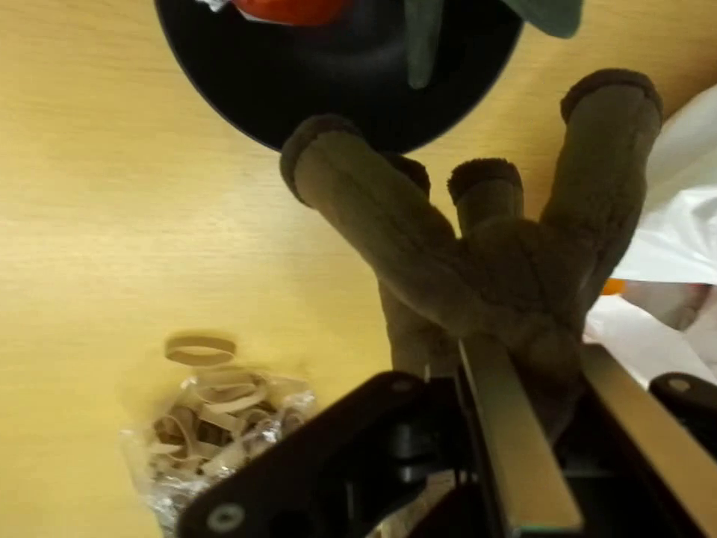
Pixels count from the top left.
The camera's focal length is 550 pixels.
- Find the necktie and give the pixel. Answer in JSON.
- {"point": null}
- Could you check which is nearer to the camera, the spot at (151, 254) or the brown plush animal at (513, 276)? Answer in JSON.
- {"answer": "brown plush animal at (513, 276)"}
